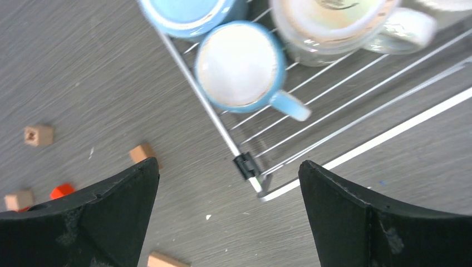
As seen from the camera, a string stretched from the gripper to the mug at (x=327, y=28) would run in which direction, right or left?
right
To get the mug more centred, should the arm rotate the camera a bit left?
no
